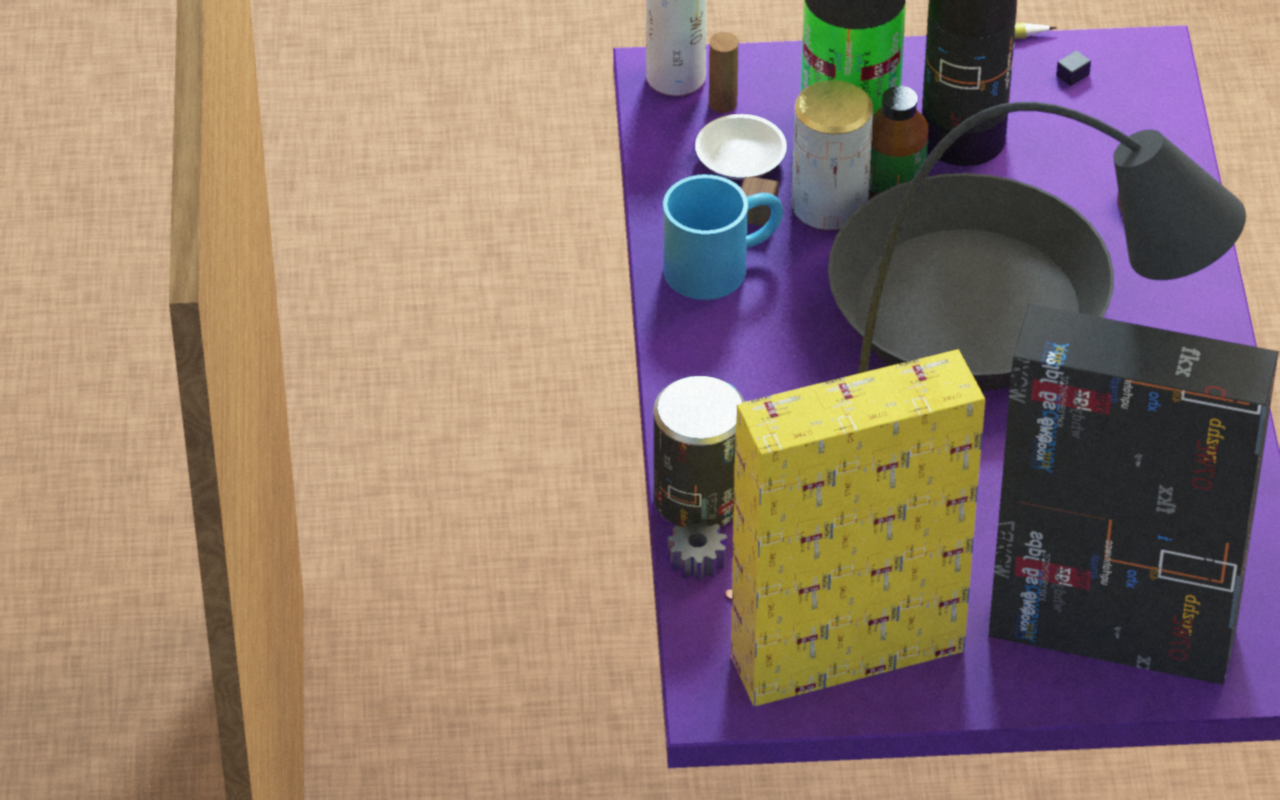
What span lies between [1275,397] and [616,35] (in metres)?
0.914

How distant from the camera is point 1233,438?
315.2cm

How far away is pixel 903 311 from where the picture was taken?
3627mm

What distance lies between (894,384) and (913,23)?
187.5 centimetres

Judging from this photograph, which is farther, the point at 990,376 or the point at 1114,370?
the point at 990,376

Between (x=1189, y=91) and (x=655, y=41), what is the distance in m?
0.479

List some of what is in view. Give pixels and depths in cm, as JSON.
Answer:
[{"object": "gear", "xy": [697, 549], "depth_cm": 341.8}, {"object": "pan", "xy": [967, 269], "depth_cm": 366.2}]

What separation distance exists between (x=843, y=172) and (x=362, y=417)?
105.2cm

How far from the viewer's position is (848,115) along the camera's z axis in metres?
3.621

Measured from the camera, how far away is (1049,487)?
3242 mm

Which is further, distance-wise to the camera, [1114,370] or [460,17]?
[460,17]

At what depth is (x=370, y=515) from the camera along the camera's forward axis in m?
4.468

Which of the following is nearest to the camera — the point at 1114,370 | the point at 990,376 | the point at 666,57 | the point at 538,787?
the point at 1114,370

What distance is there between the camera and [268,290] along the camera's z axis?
392.4cm

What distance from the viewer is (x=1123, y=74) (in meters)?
3.837

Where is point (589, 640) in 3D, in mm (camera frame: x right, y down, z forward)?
(-51, 244, 4351)

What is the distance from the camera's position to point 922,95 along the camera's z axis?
374.7 centimetres

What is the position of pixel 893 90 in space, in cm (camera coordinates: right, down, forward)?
(21.6, -26.4, 366.1)
